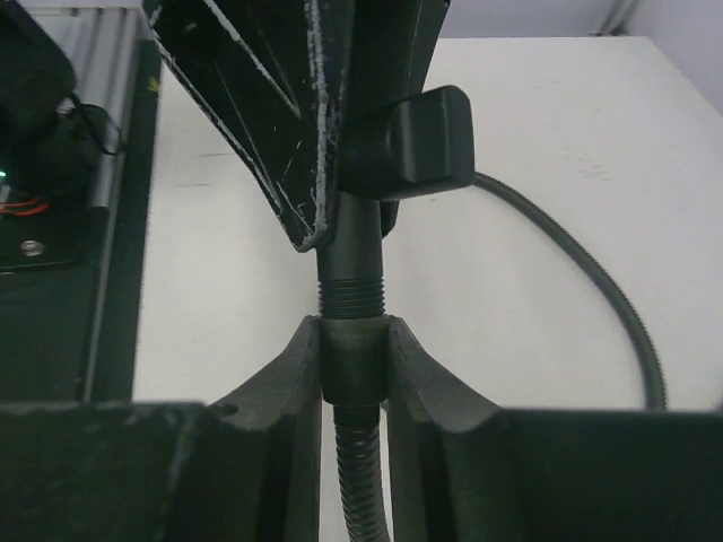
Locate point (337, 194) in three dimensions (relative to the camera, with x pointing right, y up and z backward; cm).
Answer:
(-0.7, 2.4, -12.6)

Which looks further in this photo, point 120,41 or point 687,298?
point 120,41

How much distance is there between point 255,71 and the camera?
0.12 metres

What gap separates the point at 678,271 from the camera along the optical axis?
425 millimetres

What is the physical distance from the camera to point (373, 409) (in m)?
0.13

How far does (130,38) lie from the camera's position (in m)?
0.54

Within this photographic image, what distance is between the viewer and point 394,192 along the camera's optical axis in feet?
0.39

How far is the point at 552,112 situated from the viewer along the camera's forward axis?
0.55 m

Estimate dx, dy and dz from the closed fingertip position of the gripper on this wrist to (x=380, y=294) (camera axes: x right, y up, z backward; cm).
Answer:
(0.7, 1.2, 1.5)

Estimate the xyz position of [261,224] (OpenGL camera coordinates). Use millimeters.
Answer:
(-95, 50, -412)

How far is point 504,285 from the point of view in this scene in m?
0.40

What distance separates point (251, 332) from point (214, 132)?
246mm

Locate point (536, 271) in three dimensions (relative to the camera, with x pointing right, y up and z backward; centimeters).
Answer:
(16.2, 0.5, -41.0)

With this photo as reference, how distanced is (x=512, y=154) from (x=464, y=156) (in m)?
0.43

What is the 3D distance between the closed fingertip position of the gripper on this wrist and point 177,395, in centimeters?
23.1

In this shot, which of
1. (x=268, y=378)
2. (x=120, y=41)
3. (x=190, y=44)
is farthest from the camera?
(x=120, y=41)

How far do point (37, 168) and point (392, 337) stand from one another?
1.244 feet

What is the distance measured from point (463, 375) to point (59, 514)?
33.8 centimetres

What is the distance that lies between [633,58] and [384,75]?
68.6cm

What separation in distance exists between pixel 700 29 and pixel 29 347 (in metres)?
0.85

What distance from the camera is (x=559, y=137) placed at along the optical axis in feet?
1.71

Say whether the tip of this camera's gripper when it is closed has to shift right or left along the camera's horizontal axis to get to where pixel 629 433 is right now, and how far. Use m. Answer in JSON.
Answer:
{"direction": "right", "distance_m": 0.022}

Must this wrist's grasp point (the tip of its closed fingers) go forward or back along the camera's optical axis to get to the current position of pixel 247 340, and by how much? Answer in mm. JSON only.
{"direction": "forward", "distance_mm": 199}

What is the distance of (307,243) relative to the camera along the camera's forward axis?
0.13 meters

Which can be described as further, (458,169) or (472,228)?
(472,228)

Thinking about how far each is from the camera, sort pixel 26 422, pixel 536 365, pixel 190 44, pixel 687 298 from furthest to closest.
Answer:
pixel 687 298 > pixel 536 365 > pixel 190 44 > pixel 26 422

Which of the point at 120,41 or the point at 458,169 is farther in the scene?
the point at 120,41
